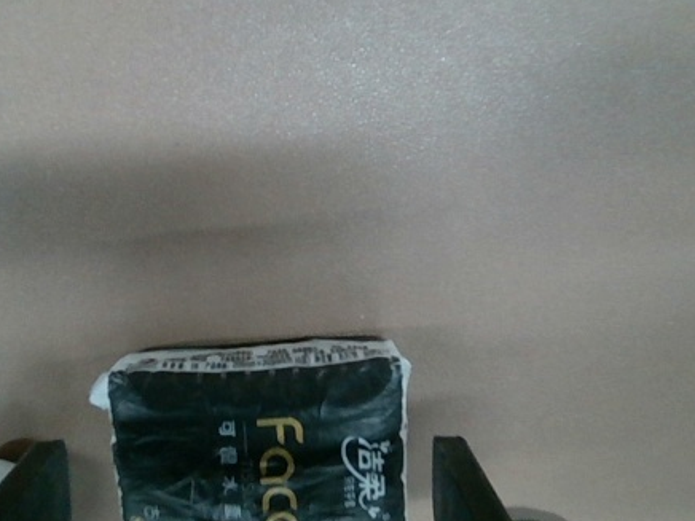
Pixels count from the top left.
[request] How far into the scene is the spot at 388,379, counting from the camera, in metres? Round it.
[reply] Its depth is about 0.15 m.
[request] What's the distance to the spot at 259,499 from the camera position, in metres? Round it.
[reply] 0.15 m from the camera.
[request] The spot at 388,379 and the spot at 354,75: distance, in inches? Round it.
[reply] Approximately 3 in.
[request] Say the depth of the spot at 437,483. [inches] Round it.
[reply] About 6 in from the camera.
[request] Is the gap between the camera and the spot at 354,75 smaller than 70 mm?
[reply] nope
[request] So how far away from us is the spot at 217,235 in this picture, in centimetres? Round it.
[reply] Around 17 cm.
